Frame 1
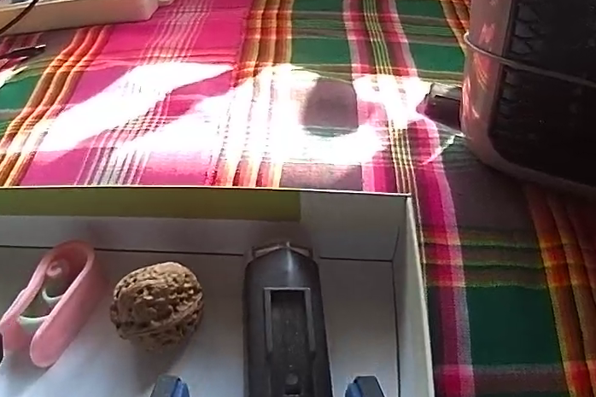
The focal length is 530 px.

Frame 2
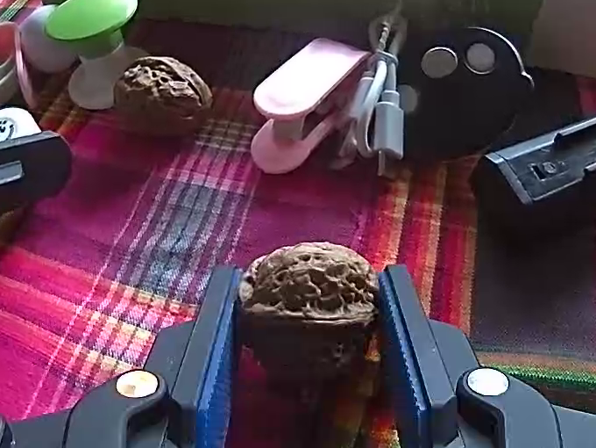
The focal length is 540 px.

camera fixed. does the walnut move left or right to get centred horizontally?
Right.

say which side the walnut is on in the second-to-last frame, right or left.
Left.

